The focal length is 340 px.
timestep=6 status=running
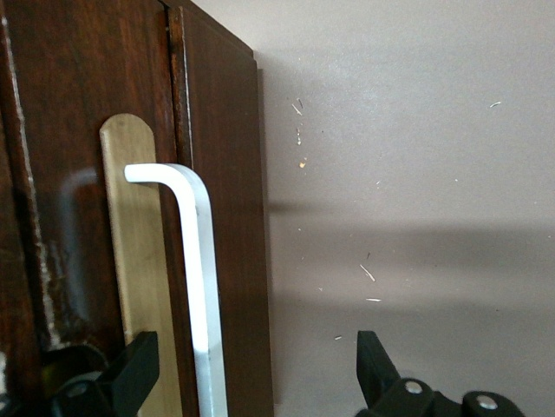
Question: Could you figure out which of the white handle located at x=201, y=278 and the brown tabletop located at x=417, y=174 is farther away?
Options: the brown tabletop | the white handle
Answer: the brown tabletop

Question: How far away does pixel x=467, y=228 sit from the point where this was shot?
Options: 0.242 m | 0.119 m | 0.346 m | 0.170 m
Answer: 0.242 m

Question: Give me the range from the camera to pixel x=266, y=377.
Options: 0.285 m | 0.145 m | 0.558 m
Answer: 0.285 m

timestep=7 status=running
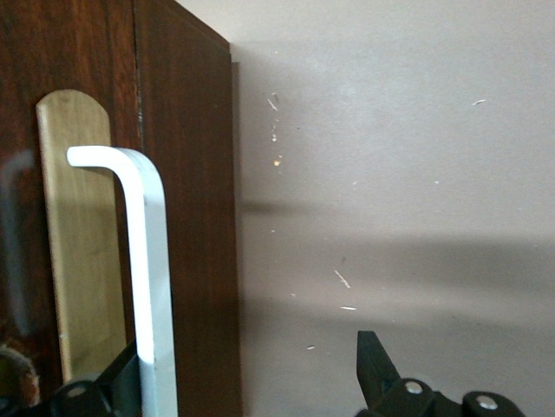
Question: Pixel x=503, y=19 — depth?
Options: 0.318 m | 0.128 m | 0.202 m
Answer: 0.202 m

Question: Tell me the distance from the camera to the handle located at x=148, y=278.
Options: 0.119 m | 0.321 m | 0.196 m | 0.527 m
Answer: 0.119 m

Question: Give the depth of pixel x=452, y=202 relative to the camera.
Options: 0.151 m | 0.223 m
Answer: 0.223 m

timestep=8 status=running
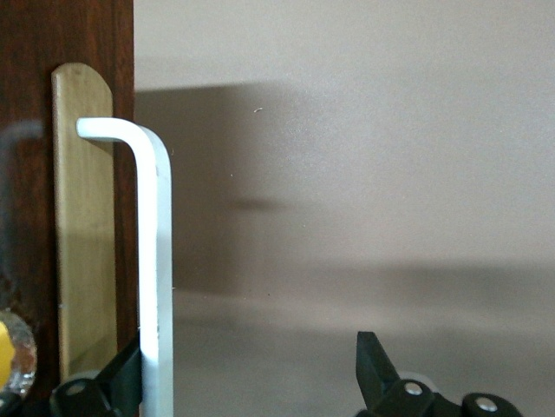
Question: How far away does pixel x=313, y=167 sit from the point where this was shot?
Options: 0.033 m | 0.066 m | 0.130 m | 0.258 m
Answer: 0.258 m

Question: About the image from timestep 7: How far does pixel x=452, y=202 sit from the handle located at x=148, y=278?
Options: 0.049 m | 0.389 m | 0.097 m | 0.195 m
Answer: 0.195 m

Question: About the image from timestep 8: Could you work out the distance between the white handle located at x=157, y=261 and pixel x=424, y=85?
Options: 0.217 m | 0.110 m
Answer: 0.217 m

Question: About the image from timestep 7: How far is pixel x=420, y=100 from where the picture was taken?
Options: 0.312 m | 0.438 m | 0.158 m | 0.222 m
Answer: 0.222 m

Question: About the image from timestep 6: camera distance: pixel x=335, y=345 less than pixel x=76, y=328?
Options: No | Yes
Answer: No

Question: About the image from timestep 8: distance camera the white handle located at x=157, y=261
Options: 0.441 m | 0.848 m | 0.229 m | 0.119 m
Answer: 0.119 m

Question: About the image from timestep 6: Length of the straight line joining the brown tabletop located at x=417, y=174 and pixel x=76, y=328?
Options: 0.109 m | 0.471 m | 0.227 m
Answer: 0.227 m

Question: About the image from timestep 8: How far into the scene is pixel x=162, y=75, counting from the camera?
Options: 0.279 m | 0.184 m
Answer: 0.279 m

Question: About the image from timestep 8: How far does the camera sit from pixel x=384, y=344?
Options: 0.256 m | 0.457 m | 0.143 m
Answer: 0.256 m

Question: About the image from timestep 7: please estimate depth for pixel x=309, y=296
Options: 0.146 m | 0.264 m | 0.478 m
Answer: 0.264 m

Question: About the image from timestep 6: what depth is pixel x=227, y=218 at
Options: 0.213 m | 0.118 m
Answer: 0.213 m

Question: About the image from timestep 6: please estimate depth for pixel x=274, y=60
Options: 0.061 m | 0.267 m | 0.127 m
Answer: 0.267 m

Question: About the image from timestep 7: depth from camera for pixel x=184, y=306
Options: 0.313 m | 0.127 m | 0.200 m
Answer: 0.200 m

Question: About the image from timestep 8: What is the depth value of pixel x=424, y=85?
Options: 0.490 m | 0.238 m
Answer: 0.238 m

